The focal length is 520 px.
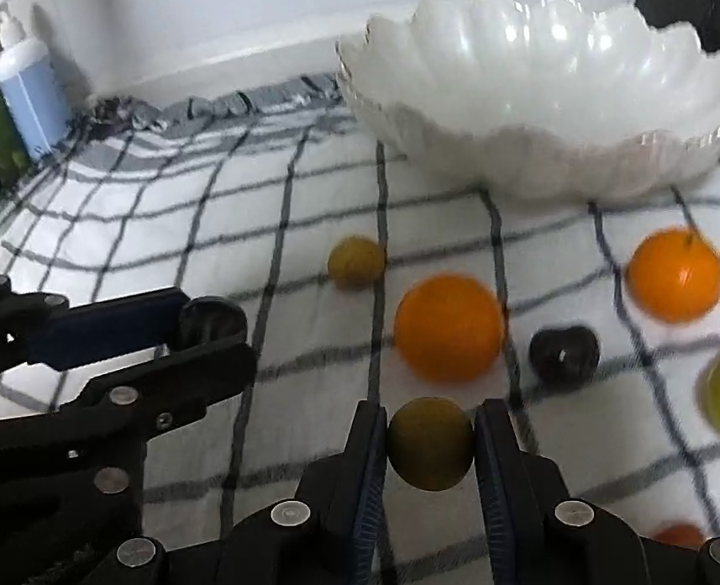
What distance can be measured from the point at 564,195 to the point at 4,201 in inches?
18.93

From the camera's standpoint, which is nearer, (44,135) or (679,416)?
(679,416)

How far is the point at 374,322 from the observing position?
0.799 feet

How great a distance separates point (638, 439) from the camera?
17.5 cm

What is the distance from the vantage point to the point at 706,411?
0.174 meters

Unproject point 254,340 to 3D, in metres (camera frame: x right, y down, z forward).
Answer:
(-0.051, 0.023, 0.248)

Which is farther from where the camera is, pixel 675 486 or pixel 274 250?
pixel 274 250

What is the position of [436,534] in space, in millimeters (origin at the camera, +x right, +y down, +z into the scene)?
(25, 85, 167)

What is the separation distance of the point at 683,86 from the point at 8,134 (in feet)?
1.988

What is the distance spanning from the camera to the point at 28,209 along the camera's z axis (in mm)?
395

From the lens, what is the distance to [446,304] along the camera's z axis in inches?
7.86

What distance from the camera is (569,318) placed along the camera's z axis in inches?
8.82

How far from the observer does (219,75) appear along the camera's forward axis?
0.466 m

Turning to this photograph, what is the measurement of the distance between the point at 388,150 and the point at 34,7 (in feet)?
1.353

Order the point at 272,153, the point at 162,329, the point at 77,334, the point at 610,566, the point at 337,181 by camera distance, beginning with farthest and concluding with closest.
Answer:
the point at 272,153
the point at 337,181
the point at 162,329
the point at 77,334
the point at 610,566

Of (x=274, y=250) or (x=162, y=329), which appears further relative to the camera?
(x=274, y=250)

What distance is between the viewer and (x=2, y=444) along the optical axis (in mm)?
84

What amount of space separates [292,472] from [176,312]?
0.257ft

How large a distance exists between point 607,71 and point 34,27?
0.560 m

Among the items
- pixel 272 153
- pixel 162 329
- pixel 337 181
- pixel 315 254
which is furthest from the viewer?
pixel 272 153

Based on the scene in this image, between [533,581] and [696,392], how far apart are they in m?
0.163

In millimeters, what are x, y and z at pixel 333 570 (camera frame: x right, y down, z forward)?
(-5, 44, 74)

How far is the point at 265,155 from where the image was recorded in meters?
0.379
